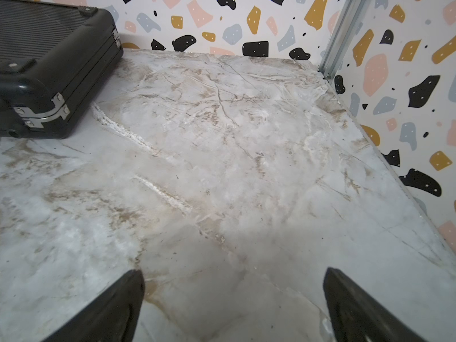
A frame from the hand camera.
Give the lateral move that would center the gripper on the black latched case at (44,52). Give it in cm. Answer: 19.5 centimeters left
Project the fingertip-to-black latched case vector onto the approach axis: how long is it? Give it in cm. Answer: roughly 15.8 centimeters
